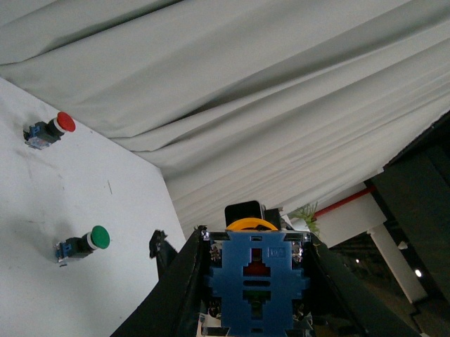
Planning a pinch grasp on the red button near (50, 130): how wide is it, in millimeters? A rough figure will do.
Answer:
Close to 37 mm.
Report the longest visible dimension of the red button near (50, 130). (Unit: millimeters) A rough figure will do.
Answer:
84 mm, roughly.
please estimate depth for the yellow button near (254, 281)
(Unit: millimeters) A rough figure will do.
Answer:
It's 84 mm away.
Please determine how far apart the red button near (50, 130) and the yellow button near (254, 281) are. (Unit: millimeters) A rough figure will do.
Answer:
That's roughly 507 mm.
